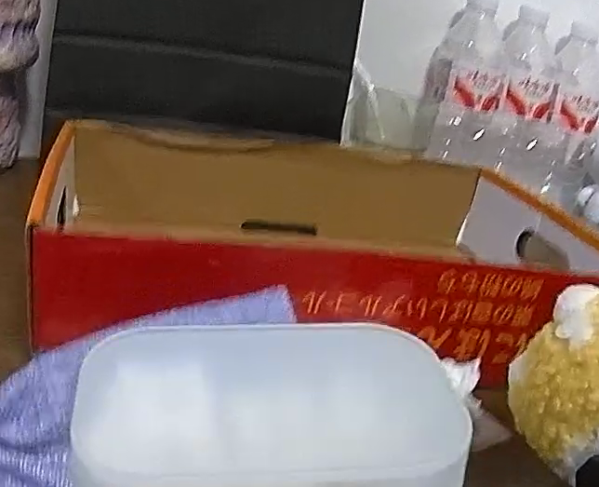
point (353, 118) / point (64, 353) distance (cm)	50.1
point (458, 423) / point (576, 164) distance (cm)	67.9
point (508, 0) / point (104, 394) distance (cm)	70.7
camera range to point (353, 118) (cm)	68.0
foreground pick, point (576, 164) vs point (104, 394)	point (104, 394)
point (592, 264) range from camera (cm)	41.0
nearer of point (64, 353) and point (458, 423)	point (458, 423)
